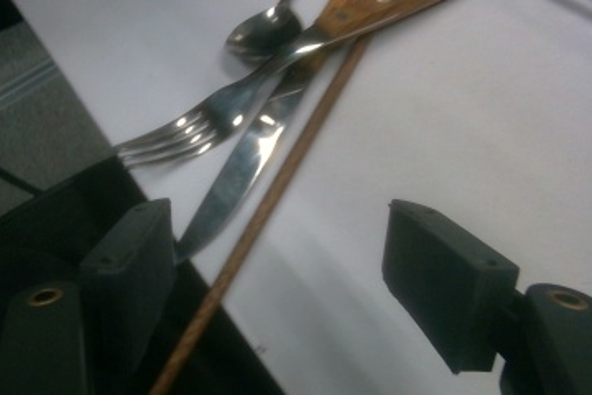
(1) Not the length, the width: how wide is the knife?
Solution: 0.015 meters
(2) What's the length of the vector from the knife at 250,155 to the fork at 191,135?
Solution: 0.029 meters
